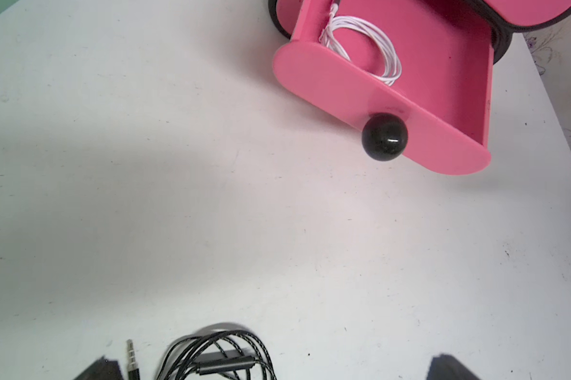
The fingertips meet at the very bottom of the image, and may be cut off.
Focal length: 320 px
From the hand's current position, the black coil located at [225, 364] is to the left.
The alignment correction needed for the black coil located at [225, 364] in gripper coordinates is 1 inch to the left and 4 inches down.
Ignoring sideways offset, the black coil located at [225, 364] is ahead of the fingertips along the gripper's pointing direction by 3 inches.
